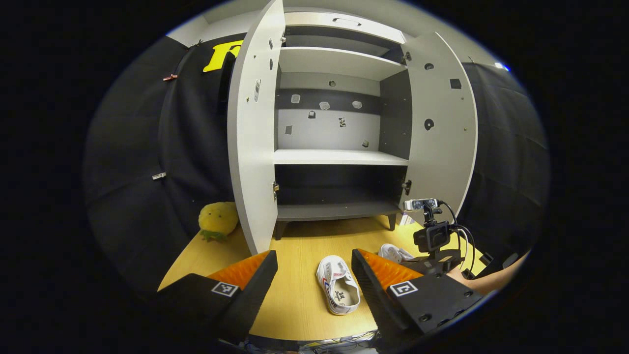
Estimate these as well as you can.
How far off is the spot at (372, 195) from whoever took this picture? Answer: approx. 0.634 m
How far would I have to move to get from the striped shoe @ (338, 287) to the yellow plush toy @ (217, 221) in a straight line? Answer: approx. 0.501 m
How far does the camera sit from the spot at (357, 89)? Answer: approx. 0.625 m
